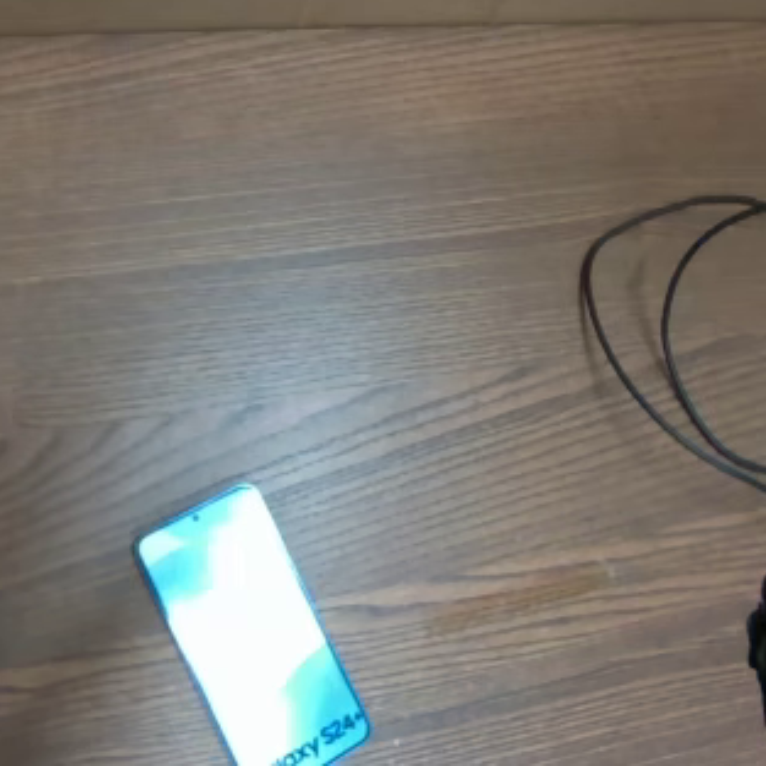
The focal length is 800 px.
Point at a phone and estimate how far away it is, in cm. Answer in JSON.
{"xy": [219, 568], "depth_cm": 44.7}
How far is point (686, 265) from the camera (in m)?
0.58
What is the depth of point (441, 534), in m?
0.49
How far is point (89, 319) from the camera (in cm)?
47.3
